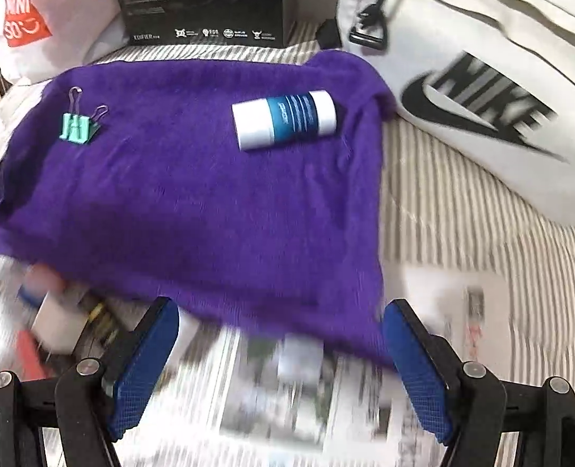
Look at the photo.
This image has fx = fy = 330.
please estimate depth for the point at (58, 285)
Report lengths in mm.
From the look of it, the point at (58, 285) is 187 mm from the camera.
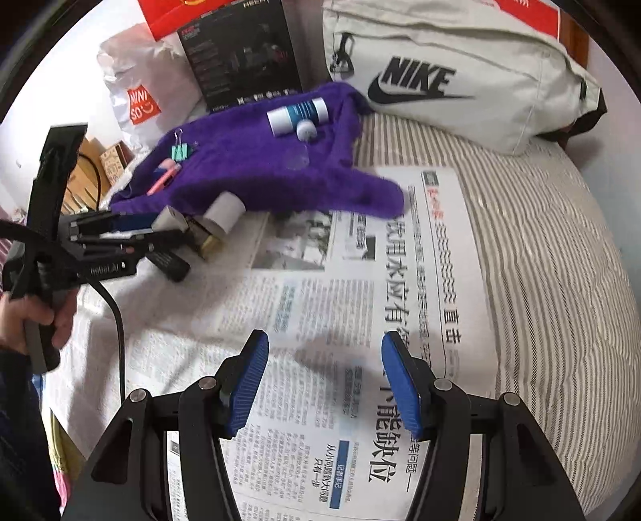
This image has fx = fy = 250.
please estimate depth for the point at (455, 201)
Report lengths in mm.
From the look of it, the point at (455, 201) is 185 mm from the camera.
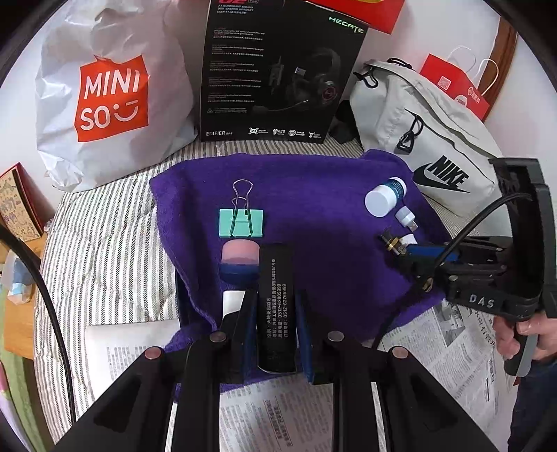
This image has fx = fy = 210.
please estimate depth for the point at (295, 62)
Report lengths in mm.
From the look of it, the point at (295, 62) is 207 mm from the camera.
